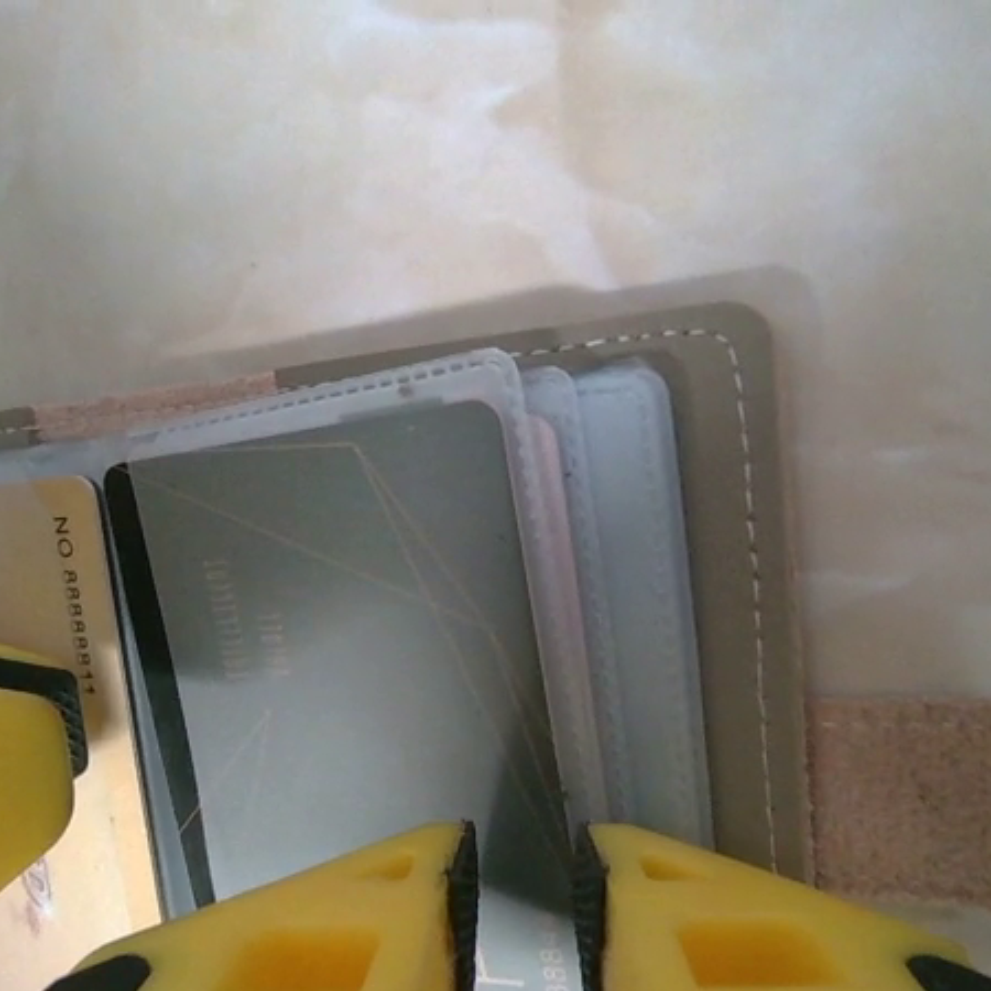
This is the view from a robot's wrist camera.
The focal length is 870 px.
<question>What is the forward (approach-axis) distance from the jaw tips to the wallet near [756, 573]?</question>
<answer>approx. 1.1 cm</answer>
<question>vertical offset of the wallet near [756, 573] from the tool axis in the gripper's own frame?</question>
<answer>3.0 cm up</answer>
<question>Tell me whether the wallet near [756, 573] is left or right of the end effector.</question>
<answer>right</answer>
